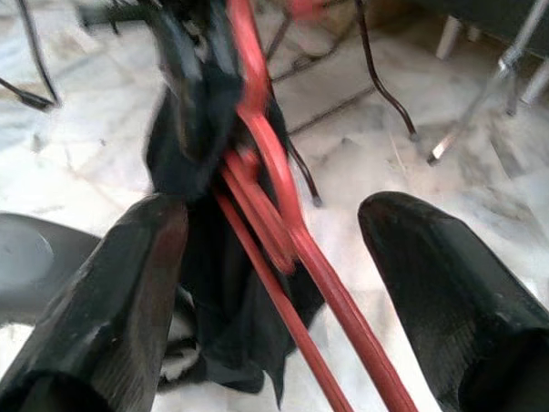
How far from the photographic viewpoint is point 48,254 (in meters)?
0.31

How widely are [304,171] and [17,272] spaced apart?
2.712ft

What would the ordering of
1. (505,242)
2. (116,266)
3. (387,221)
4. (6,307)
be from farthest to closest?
(505,242)
(6,307)
(387,221)
(116,266)

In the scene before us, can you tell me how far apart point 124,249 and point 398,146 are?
124.9cm

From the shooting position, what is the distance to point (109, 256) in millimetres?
66

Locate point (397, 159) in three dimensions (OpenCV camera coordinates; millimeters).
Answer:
(395, -148, 1189)

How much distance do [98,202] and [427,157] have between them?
1032mm

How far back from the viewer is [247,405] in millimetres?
791

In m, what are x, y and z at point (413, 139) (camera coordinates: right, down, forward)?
(0.465, -0.220, 1.233)

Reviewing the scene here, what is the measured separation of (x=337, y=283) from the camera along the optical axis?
112mm

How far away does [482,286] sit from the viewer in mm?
61

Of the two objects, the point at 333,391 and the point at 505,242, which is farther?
the point at 505,242

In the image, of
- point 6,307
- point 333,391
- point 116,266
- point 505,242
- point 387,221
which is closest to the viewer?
point 116,266

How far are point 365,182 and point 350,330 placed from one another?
106.5 centimetres

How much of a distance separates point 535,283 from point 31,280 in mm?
1079

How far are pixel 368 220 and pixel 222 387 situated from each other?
82.9cm

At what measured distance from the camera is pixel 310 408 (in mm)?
789

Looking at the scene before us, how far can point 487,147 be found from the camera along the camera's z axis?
47.64 inches

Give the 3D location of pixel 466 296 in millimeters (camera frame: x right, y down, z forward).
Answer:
(32, 15, 62)

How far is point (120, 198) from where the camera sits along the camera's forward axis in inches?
43.43

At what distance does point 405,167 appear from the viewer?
1173 mm

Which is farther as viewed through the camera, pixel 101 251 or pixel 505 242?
pixel 505 242

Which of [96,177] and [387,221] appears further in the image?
[96,177]
